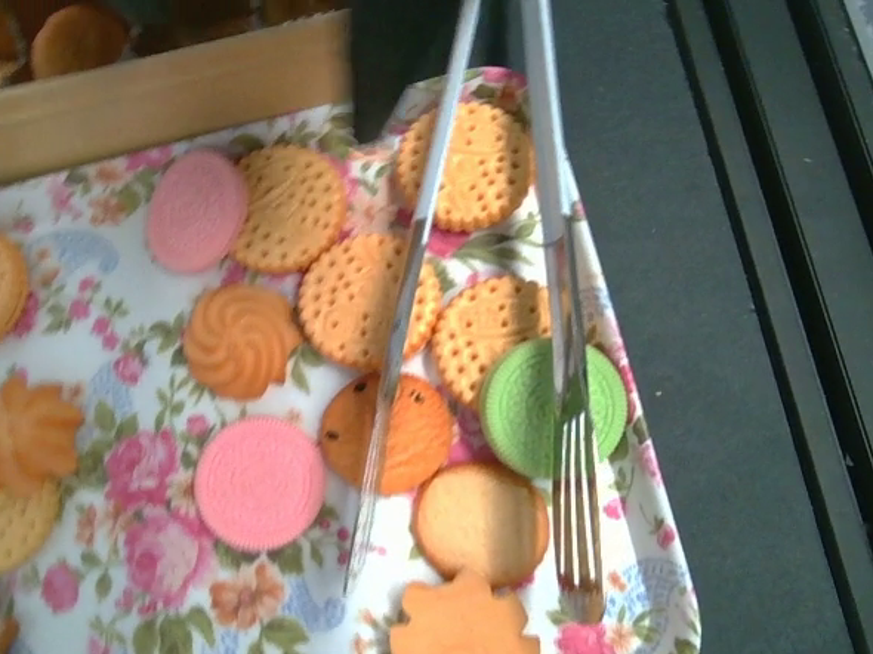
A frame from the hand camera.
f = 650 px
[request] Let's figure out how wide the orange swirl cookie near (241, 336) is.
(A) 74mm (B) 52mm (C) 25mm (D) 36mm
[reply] D
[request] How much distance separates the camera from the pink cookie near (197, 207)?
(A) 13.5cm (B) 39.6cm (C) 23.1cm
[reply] C
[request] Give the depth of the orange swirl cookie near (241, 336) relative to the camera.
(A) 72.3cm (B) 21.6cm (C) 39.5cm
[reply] B
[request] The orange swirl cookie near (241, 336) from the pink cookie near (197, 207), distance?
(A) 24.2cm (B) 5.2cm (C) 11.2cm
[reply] B
